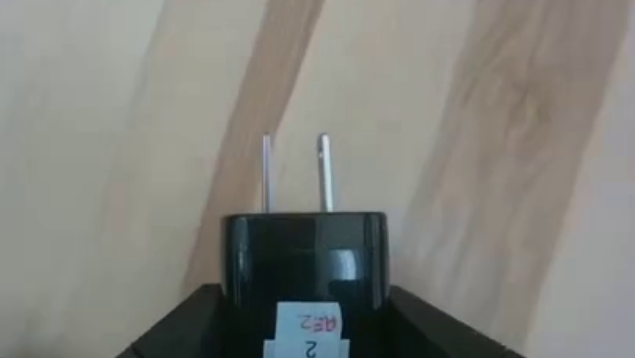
1. Let me know the depth of the prongs at (325, 175). Roughly is fine.
6 in.
2. How long would a straight line from pixel (547, 237) to the black wall charger at (306, 300) be? Roughly is fine.
4 in.
3. Where along the depth axis is pixel (61, 233), counting from the camera? Roughly is fine.
5 in.
4. Let me know the depth of the black wall charger at (306, 300). Roughly is fine.
4 in.
5. Is it the case that pixel (185, 327) is closer to the camera than pixel (386, 38)? Yes or no?
Yes.
